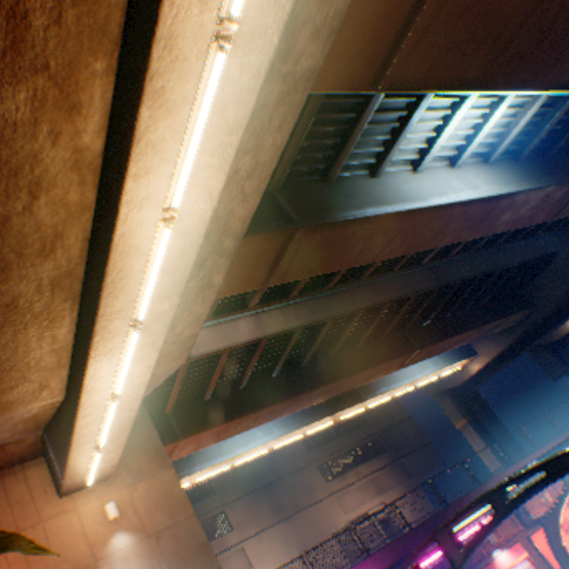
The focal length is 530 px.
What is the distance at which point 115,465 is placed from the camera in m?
13.6

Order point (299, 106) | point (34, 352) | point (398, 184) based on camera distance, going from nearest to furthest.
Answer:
point (299, 106) → point (34, 352) → point (398, 184)

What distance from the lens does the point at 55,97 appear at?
559cm

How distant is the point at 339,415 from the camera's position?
3127 cm

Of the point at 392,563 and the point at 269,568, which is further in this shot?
the point at 269,568

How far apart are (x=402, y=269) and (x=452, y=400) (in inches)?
911

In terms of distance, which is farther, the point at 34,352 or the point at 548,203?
the point at 548,203

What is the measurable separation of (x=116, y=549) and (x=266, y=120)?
452 inches

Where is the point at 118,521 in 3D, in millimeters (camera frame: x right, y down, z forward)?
(-4506, 6435, 13550)

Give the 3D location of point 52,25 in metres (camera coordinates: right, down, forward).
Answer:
(-2.25, -2.47, 5.04)

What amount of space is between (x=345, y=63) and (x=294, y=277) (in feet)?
20.0

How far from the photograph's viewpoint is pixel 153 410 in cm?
1992

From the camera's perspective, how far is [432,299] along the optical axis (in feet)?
93.3

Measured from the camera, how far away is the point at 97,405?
33.7 ft

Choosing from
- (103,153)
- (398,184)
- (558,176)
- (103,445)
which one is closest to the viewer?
(103,153)

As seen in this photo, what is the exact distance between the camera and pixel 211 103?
603cm

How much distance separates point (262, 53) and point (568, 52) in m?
9.55

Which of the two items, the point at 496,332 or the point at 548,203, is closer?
the point at 548,203

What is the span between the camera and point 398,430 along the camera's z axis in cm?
5243

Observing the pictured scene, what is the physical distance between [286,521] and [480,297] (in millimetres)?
23092

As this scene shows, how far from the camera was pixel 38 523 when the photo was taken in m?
12.7

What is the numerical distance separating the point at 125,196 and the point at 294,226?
6173mm

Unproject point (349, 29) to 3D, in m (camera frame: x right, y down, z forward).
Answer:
(0.92, -3.83, 8.48)
